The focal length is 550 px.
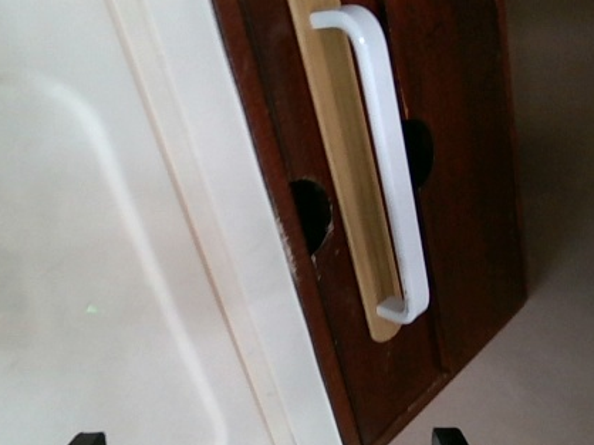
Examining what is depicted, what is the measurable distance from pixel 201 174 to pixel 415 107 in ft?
0.45

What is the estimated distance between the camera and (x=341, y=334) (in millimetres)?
309

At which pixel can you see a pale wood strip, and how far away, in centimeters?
(340, 142), 27.4 centimeters

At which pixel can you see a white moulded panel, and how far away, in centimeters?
(20, 240), 19.5 centimeters

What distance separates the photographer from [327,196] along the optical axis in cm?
28.3

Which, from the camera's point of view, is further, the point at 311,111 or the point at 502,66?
the point at 502,66

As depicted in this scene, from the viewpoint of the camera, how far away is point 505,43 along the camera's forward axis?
356 millimetres

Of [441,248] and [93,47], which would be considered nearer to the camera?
[93,47]

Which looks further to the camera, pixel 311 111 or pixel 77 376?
pixel 311 111

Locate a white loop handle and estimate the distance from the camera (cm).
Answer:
(381, 157), 25.9 cm

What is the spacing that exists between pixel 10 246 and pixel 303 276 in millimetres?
136

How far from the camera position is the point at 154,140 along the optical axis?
0.721ft

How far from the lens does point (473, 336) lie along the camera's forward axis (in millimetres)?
397

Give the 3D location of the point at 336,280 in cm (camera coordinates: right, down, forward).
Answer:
(2.1, 3.2, 29.8)

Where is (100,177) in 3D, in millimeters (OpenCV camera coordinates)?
(-74, -17, 209)

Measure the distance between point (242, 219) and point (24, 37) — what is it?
0.11 m

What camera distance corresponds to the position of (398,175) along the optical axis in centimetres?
26.4

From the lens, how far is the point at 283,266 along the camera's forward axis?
0.894 ft

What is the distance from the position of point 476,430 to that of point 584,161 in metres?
0.35

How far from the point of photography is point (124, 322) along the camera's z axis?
0.23 metres
